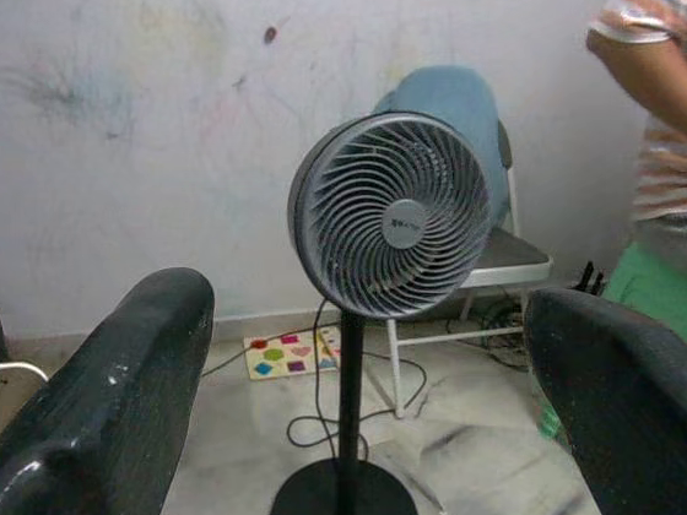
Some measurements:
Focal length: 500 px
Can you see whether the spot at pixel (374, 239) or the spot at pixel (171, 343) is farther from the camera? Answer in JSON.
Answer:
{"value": "spot at pixel (374, 239)"}
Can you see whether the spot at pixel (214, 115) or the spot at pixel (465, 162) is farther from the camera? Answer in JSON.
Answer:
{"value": "spot at pixel (214, 115)"}
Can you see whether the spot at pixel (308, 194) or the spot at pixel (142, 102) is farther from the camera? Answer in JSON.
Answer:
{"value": "spot at pixel (142, 102)"}
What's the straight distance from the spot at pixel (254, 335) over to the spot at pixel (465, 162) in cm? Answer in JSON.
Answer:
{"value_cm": 98.4}
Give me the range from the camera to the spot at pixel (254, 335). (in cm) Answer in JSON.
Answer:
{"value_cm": 145.8}
